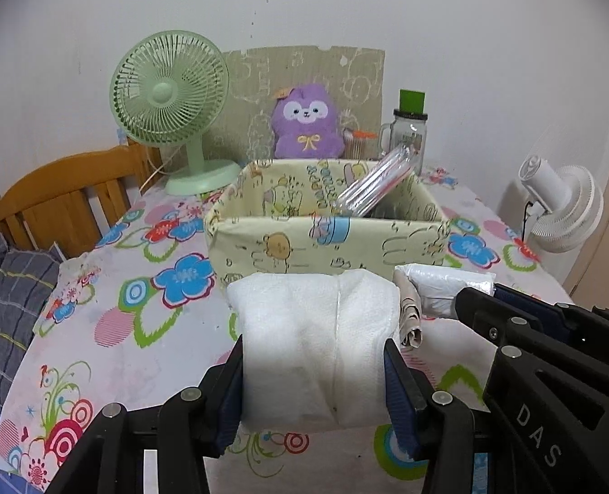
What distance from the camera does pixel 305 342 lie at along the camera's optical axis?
3.92 inches

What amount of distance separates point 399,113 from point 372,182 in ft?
1.012

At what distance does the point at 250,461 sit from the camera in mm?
143

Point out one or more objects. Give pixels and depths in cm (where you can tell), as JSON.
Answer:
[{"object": "green desk fan", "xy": [171, 103], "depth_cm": 37.1}, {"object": "yellow cartoon-print fabric box", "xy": [325, 243], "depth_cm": 20.6}, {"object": "purple plush", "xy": [307, 123], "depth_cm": 51.4}, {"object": "green lid", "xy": [412, 102], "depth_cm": 46.6}, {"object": "thick white folded cloth", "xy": [312, 343], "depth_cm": 10.1}, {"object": "wooden headboard", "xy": [62, 198]}]

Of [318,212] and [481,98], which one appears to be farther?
[481,98]

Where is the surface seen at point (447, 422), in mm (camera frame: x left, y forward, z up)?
(-39, 57, -47)

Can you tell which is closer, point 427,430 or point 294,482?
point 427,430

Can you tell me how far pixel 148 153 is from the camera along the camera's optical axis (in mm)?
582

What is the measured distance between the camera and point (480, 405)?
0.161m

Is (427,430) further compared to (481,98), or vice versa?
(481,98)

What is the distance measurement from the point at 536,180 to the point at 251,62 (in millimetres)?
749

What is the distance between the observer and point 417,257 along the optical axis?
0.681 feet

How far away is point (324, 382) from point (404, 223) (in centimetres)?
13.5

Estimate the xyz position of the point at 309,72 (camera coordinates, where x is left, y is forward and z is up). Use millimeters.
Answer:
(-9, 547, 400)

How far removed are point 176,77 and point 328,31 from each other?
36.0 centimetres

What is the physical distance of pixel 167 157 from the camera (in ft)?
2.090

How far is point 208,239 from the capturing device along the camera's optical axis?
0.692 feet

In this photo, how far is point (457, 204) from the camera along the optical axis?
444 mm
